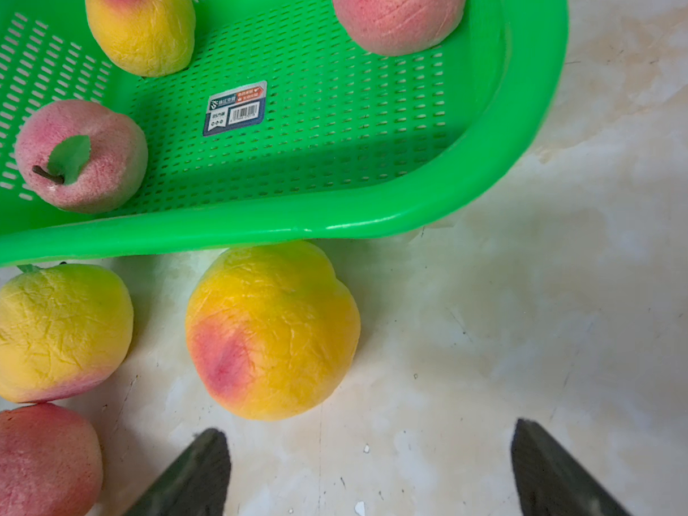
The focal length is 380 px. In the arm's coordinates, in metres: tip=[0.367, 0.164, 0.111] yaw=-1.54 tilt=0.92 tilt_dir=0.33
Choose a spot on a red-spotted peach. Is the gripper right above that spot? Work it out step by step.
Red-spotted peach: pixel (13, 481)
Spot straight below the gripper: (444, 429)
Offset right in the picture ≈ -0.203 m
Offset up in the picture ≈ -0.026 m
Picture right, in the arm's axes = (cos(yaw), sin(yaw)) = (cos(-1.54), sin(-1.54)) = (0.031, -1.000)
Picture up, in the arm's axes = (-sin(yaw), cos(yaw)) = (1.000, 0.031)
Move = offset right × picture right + offset up × picture up = -0.203 × (0.031, -1.000) + (-0.026) × (1.000, 0.031) = (-0.032, 0.202) m
New position = tip + move = (0.367, 0.164) + (-0.032, 0.202) = (0.335, 0.366) m
Distance to move = √((-0.032)² + 0.202²) = 0.205 m
Lined up (within 0.02 m)? 0.205 ≥ 0.02, so no
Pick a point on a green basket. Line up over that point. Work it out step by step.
Green basket: pixel (383, 140)
Spot straight below the gripper: (444, 429)
Offset right in the picture ≈ -0.027 m
Offset up in the picture ≈ 0.152 m
Picture right, in the arm's axes = (cos(yaw), sin(yaw)) = (cos(-1.54), sin(-1.54)) = (0.031, -1.000)
Picture up, in the arm's axes = (-sin(yaw), cos(yaw)) = (1.000, 0.031)
Move = offset right × picture right + offset up × picture up = -0.027 × (0.031, -1.000) + 0.152 × (1.000, 0.031) = (0.151, 0.032) m
New position = tip + move = (0.367, 0.164) + (0.151, 0.032) = (0.518, 0.196) m
Distance to move = √(0.151² + 0.032²) = 0.154 m
Lined up before moving (within 0.02 m)? 0.154 ≥ 0.02, so no
